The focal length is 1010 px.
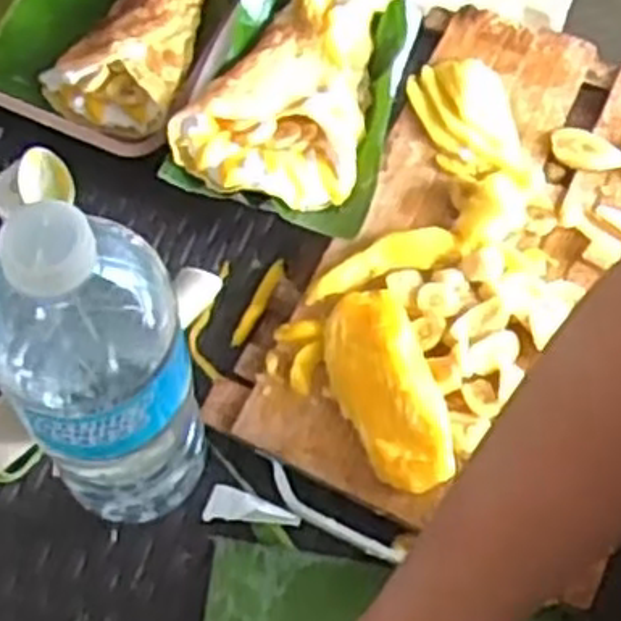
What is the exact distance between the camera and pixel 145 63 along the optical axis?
0.615 metres

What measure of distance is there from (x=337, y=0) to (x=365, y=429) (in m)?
0.277

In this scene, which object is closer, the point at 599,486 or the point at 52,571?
the point at 599,486

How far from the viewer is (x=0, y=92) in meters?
0.606

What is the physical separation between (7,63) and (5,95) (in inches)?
2.06

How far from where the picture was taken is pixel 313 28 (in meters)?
0.628

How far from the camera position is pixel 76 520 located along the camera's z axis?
54.4cm

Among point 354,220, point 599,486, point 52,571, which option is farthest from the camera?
point 354,220

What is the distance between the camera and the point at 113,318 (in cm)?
38.1

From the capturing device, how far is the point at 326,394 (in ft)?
1.819

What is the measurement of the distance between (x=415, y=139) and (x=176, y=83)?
15.1cm

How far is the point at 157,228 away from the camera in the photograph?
0.601 m

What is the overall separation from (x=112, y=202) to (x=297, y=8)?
175mm

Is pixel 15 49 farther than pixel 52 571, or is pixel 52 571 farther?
pixel 15 49

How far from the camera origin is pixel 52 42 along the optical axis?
655 millimetres

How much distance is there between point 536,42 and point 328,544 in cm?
34.2

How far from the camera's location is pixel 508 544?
0.382 metres

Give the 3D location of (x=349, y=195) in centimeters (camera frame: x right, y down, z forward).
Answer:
(2.3, -6.7, 58.9)

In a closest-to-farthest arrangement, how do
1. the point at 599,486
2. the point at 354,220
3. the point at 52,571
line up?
the point at 599,486 → the point at 52,571 → the point at 354,220

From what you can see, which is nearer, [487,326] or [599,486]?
[599,486]

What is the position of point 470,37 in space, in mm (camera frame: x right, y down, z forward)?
(103, -175, 644)

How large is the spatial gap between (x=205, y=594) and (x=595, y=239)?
11.44 inches

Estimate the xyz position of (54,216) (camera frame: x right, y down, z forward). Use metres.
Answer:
(-0.086, -0.031, 0.336)
